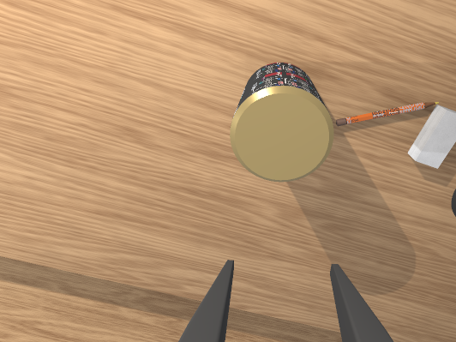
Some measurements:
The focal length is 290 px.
How far does the hand have to reach forward to get level with the can? Give it in m. Answer: 0.098
Fingertips to the block, what's the distance? Give it in m. Answer: 0.250
Is the pencil less than 0.5 metres away from the gripper tips or not? True or false? Answer: True
